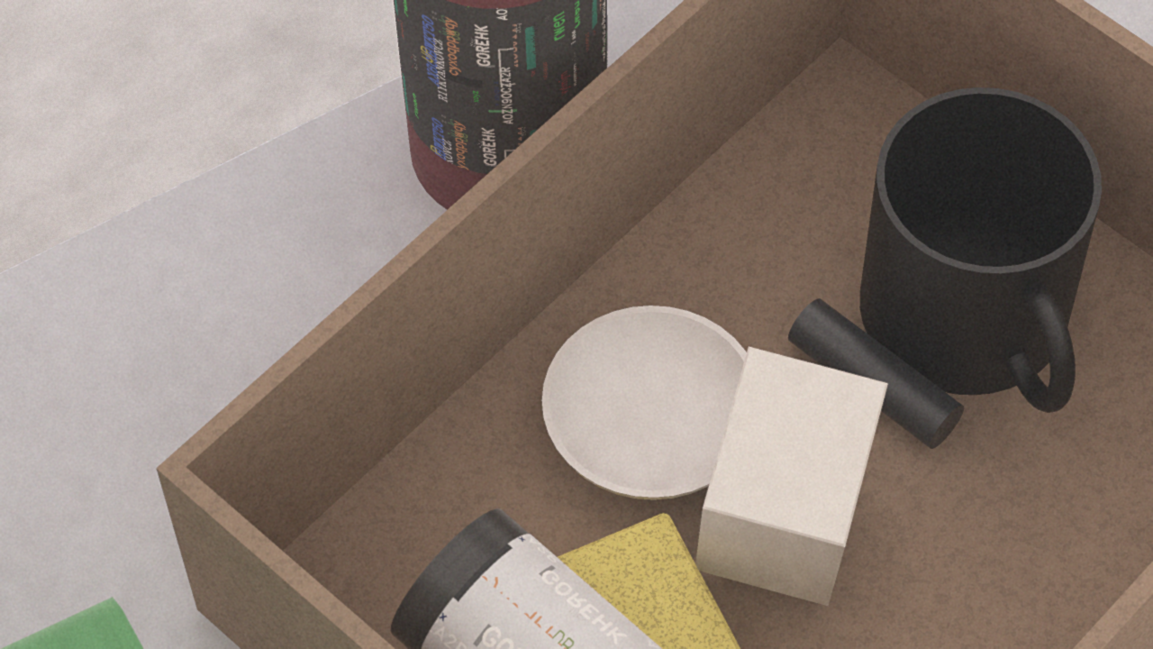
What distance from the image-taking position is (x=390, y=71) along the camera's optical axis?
1.82 m

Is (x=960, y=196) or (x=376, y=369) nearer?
(x=376, y=369)

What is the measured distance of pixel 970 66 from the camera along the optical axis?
4.048ft

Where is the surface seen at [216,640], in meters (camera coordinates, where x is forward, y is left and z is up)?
(1.146, 0.144, -0.126)

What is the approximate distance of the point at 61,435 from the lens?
3.923ft

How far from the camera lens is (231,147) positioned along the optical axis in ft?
5.87

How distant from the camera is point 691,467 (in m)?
1.18

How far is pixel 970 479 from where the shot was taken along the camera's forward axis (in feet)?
3.86

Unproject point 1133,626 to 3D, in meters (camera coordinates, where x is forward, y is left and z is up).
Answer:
(1.031, -0.201, -0.109)

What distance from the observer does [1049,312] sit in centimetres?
112.0

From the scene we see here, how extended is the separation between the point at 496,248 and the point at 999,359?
21.2 cm

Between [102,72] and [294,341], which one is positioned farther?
[102,72]

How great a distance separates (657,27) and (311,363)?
0.664 feet

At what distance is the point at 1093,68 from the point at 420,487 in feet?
1.06

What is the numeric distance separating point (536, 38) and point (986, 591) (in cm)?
28.6

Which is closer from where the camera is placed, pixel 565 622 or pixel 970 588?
pixel 565 622

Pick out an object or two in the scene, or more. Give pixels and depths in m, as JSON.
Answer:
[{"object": "bowl", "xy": [643, 400], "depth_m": 1.193}, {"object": "box", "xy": [788, 475], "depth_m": 1.069}]

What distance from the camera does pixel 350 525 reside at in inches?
46.01
